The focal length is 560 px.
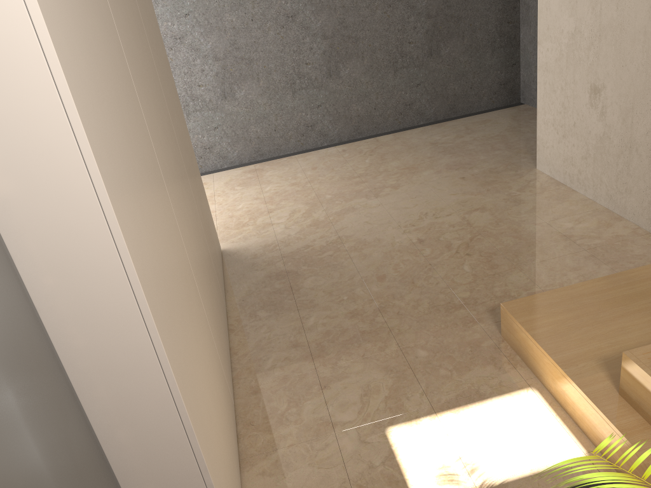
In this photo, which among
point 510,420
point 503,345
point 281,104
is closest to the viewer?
point 510,420

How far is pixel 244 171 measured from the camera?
524cm

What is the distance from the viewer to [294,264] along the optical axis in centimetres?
348

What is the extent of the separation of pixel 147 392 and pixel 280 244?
2.44 metres

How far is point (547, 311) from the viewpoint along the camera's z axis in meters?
2.38

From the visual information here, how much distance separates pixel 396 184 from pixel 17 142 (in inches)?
138

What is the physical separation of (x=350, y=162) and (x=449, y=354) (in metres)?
2.79

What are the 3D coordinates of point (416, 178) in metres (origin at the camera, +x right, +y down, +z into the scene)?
(0.71, -0.52, 4.41)

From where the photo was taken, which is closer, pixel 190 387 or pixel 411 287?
pixel 190 387

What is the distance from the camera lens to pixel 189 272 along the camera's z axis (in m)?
2.03

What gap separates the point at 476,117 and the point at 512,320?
3613 millimetres

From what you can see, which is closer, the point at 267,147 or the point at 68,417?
the point at 68,417

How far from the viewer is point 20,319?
1068mm

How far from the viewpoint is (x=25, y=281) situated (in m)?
1.18

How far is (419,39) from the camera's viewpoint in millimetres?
5313

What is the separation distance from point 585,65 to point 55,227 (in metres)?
3.21

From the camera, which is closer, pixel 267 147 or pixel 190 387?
pixel 190 387

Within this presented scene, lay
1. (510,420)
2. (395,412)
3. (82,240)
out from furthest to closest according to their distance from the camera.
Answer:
(395,412) → (510,420) → (82,240)

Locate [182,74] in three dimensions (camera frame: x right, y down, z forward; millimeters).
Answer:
(-1271, -1515, 5023)

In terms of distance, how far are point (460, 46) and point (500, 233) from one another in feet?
8.98

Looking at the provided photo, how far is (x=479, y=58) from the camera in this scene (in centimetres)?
551

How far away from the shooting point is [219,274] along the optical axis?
3250mm

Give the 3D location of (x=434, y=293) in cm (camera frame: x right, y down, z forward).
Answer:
(57, 26, 295)
